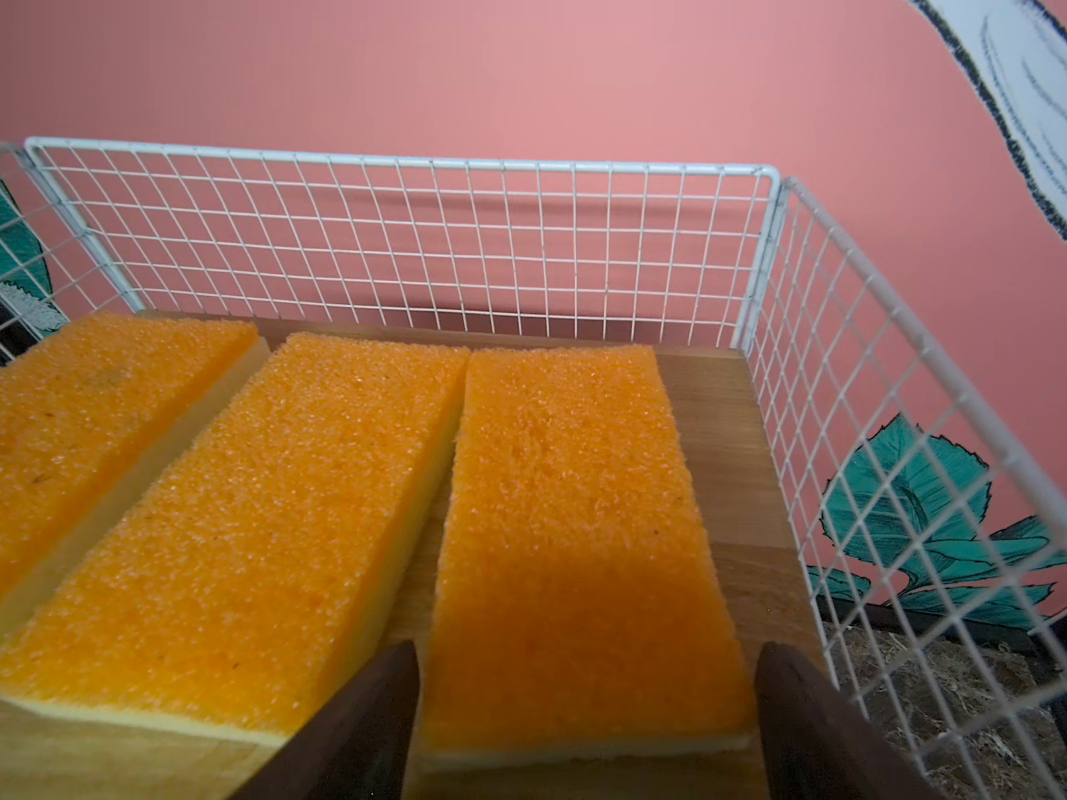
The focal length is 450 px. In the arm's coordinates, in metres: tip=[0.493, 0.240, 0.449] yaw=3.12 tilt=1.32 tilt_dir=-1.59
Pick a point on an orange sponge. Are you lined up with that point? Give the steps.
Orange sponge: at (573, 519)
Going straight down, the gripper lands at: (578, 671)
Offset right in the image ≈ -0.001 m
Offset up in the image ≈ 0.031 m
Image right, in the arm's axes = (cos(yaw), sin(yaw)) = (cos(3.12), sin(3.12)) = (-1.000, 0.022)
Image up, in the arm's axes = (-sin(yaw), cos(yaw)) = (-0.022, -1.000)
Move = offset right * image right + offset up * image up = -0.001 * (-1.000, 0.022) + 0.031 * (-0.022, -1.000) = (0.000, -0.031) m
Target = tip + move = (0.493, 0.240) + (0.000, -0.031) = (0.493, 0.209) m
Distance to move = sqrt(0.000^2 + (-0.031)^2) = 0.031 m
Lined up (within 0.02 m)? 0.031 >= 0.02, so no
